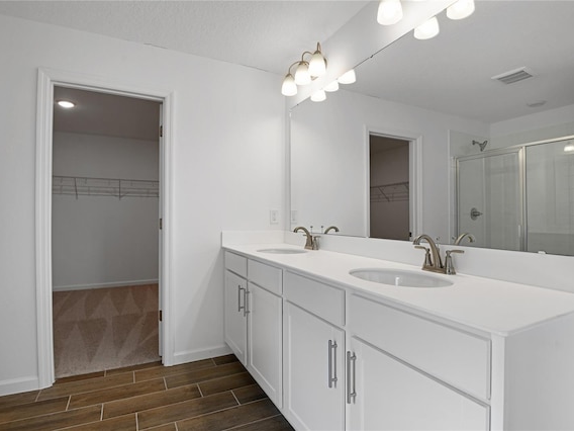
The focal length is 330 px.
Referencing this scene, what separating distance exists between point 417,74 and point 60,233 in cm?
505

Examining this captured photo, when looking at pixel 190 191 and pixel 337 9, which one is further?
pixel 190 191

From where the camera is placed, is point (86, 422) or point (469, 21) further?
point (86, 422)

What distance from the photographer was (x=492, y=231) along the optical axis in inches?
50.9

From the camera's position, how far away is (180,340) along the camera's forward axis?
250cm

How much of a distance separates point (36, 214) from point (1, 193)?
21 centimetres

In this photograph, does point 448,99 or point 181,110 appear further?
point 181,110

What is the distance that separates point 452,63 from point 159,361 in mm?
2651

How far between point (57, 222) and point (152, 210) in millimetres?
1237

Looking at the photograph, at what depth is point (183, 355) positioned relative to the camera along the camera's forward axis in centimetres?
249

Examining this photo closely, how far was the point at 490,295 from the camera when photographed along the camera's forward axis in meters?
1.02

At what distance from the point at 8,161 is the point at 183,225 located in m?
1.09

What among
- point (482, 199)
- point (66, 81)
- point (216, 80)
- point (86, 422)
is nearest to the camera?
point (482, 199)

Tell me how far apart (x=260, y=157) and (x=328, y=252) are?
1029 millimetres

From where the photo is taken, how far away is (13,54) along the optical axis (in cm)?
209

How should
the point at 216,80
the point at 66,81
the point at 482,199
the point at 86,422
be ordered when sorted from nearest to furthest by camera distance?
the point at 482,199, the point at 86,422, the point at 66,81, the point at 216,80

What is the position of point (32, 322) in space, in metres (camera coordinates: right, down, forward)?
(-1.59, 0.67, 2.14)

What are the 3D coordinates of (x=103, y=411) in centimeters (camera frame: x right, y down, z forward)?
(-102, 109, 188)

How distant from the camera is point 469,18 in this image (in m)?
1.38

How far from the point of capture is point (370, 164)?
1.98m

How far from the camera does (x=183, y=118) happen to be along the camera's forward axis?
8.27 ft

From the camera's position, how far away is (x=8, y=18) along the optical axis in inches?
81.9

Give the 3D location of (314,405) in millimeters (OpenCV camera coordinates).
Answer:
(119, 804, 1409)
